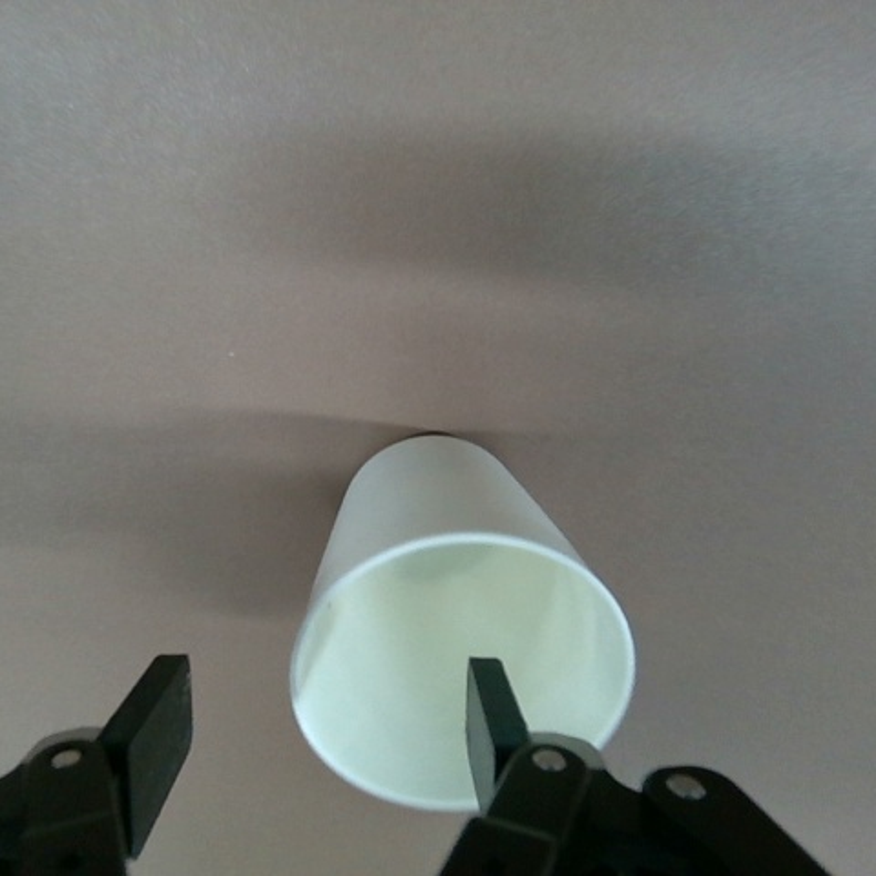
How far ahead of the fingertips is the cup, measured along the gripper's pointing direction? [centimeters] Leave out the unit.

6.9

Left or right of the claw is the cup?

right

